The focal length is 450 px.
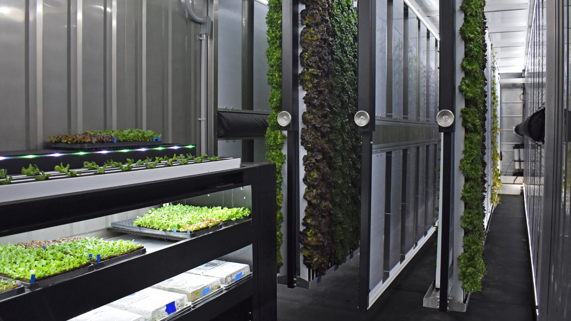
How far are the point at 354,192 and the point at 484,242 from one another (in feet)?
8.67

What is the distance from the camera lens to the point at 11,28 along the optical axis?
3297 millimetres

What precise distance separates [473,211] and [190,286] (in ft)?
8.05

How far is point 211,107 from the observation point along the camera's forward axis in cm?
543

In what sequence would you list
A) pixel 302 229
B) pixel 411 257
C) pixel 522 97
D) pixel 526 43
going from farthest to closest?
1. pixel 522 97
2. pixel 526 43
3. pixel 411 257
4. pixel 302 229

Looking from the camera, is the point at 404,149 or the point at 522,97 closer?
the point at 404,149

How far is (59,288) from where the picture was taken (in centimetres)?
187

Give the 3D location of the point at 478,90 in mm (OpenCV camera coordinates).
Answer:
(1603, -584, 3734)

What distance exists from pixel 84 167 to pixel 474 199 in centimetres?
304

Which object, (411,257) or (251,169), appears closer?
(251,169)

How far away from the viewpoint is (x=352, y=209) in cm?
502

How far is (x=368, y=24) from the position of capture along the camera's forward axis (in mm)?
3355

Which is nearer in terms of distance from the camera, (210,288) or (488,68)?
(210,288)

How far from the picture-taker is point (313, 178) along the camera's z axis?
4172mm

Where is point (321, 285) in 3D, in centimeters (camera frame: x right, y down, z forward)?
(36, 127, 455)

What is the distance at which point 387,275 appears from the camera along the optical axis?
432cm

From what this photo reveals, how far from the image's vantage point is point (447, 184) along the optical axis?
370cm

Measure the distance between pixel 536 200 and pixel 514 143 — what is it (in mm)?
13691

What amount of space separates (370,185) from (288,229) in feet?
3.32

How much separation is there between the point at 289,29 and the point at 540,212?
8.32 ft

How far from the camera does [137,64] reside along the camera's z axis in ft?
14.5

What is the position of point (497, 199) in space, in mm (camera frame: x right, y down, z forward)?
(4478, 834, 9484)

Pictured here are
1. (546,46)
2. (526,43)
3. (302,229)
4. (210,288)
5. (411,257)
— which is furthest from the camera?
(526,43)
